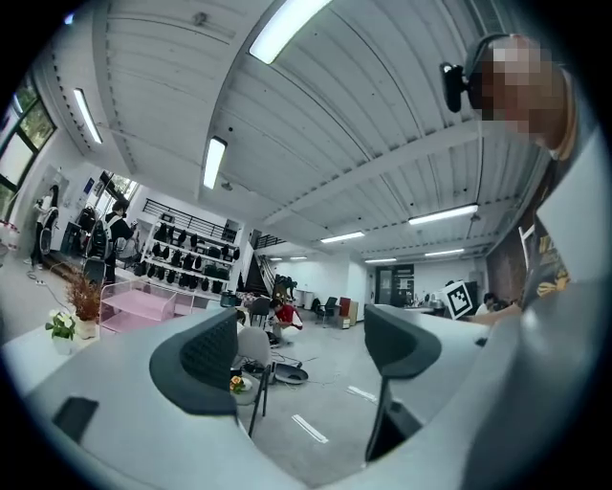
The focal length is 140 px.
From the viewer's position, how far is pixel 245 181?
8.252ft

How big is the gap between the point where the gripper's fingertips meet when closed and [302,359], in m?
2.725

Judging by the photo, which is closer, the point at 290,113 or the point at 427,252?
the point at 290,113

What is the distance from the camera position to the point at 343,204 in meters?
2.814

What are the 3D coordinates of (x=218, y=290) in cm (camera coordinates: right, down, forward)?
(-187.6, 105.5, 280.2)

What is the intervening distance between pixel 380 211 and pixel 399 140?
1.686 meters

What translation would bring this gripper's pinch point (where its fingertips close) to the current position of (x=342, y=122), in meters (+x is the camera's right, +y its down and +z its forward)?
(0.409, -1.366, 1.173)

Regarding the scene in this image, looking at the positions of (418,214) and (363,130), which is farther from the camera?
(418,214)

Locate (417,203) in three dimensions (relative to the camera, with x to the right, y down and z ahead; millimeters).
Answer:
(2146, -740, 2296)

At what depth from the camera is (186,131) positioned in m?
1.412

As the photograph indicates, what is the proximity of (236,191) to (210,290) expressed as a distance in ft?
7.338

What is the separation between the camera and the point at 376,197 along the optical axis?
7.936ft

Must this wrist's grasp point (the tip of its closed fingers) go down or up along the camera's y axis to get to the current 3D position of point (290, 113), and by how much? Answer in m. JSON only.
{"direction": "up", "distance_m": 1.451}

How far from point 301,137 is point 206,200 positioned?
10.169 feet

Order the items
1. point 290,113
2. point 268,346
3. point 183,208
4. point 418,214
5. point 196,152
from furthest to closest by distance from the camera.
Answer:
point 183,208, point 418,214, point 196,152, point 290,113, point 268,346

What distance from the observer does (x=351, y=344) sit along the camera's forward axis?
294.3 centimetres

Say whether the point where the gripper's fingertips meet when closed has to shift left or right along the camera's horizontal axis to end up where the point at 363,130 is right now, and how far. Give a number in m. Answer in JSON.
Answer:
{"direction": "right", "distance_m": 0.665}

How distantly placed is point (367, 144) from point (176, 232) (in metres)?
3.801

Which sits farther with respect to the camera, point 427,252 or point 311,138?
point 427,252

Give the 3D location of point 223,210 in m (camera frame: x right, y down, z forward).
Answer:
(-2.210, -0.876, 3.592)

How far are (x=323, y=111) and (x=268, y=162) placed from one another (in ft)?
3.670

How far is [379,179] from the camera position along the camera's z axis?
6.559ft

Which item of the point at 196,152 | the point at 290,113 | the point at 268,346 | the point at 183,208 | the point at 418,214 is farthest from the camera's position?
the point at 183,208

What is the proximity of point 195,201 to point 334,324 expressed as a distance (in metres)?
5.785

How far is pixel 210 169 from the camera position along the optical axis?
173.1 centimetres

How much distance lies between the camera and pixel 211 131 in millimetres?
1398

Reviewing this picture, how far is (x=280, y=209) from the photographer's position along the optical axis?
3382 mm
